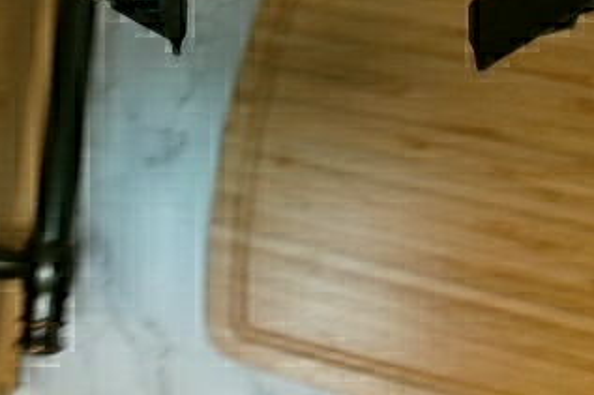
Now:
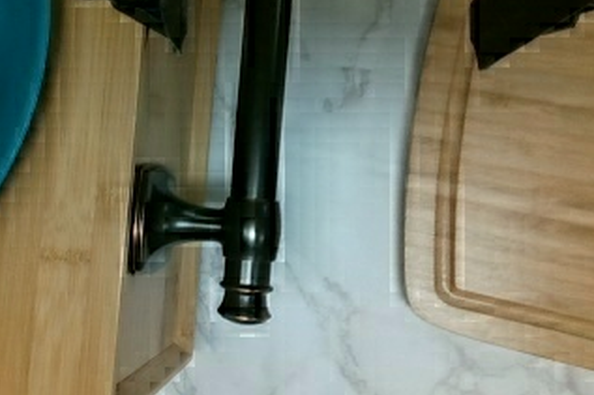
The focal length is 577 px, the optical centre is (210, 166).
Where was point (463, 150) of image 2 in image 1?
[255, 204]
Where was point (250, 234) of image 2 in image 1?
[46, 273]
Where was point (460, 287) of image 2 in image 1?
[251, 323]
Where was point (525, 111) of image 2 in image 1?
[305, 172]
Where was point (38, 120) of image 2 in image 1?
out of view
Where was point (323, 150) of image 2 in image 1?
[145, 203]
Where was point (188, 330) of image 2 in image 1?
[9, 372]
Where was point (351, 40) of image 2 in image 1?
[172, 107]
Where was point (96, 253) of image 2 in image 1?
out of view
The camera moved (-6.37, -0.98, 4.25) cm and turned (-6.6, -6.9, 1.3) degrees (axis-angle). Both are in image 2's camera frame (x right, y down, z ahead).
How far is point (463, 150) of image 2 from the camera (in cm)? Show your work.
Same point in image 1: (255, 204)
Lens distortion: small
With the camera's turn undone = (255, 204) rotated by (6.6, 6.9, -1.3) degrees = (326, 136)
Shift in x = 326 - 463 = -137 px
Pixels from centre = 326 - 210 = 116 px
Depth = (focal length * move right - pixels from centre * move ahead) / shift = (577 * (-6.37) - 116 * 4.25) / (-137) = (-3675.49 - 493) / (-137) = -4168.49 / (-137) = 30.4 cm
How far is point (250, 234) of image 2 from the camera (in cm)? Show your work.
Same point in image 1: (46, 273)
Lens distortion: small
With the camera's turn undone = (46, 273) rotated by (6.6, 6.9, -1.3) degrees = (122, 206)
Shift in x = 122 - 250 = -128 px
Pixels from centre = 122 - 210 = -88 px
Depth = (focal length * move right - pixels from centre * move ahead) / shift = (577 * (-6.37) - (-88) * 4.25) / (-128) = (-3675.49 - (-374)) / (-128) = -3301.49 / (-128) = 25.8 cm
